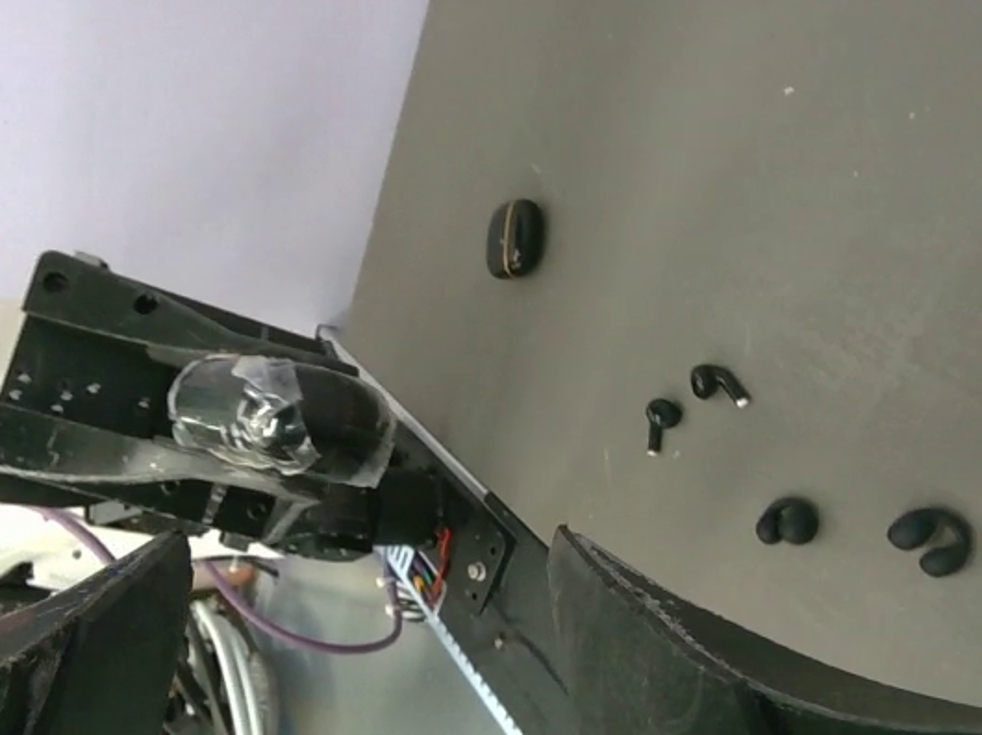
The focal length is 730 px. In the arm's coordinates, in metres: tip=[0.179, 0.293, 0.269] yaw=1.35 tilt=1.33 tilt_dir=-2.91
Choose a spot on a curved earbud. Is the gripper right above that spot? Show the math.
Curved earbud: at (918, 526)
Going straight down, the gripper lands at: (953, 567)
Gap right in the image ~ -0.010 m
Gap up in the image ~ 0.016 m
Image right, in the arm's axes = (cos(yaw), sin(yaw)) = (cos(1.35), sin(1.35)) = (0.219, 0.976)
Image up, in the arm's axes = (-sin(yaw), cos(yaw)) = (-0.976, 0.219)
Move = gap right * image right + gap up * image up = -0.010 * (0.219, 0.976) + 0.016 * (-0.976, 0.219) = (-0.018, -0.006) m
Goal = tip + move = (0.179, 0.293) + (-0.018, -0.006) = (0.161, 0.287) m
Length of the move = sqrt((-0.018)**2 + (-0.006)**2) = 0.019 m
Lined up (within 0.02 m)? 0.019 < 0.02, so yes
